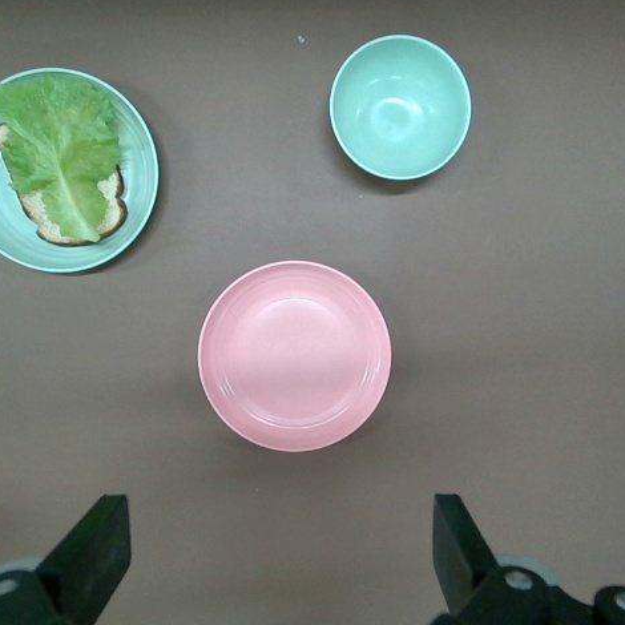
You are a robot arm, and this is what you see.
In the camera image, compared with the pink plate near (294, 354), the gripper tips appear lower.
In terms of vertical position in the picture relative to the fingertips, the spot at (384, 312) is further up.
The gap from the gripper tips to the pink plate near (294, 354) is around 0.386 m.
